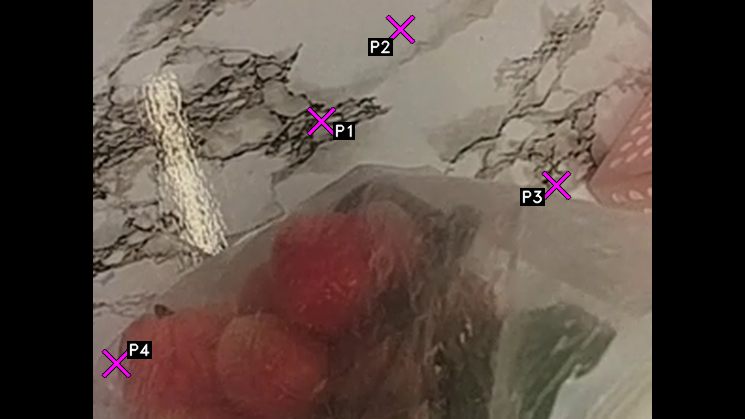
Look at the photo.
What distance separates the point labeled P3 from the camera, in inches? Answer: 14.6 inches
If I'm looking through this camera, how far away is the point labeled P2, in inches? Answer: 13.8 inches
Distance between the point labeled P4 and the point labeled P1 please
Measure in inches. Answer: 6.2 inches
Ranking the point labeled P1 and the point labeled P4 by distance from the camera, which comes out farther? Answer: the point labeled P1
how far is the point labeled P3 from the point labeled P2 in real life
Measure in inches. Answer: 5.2 inches
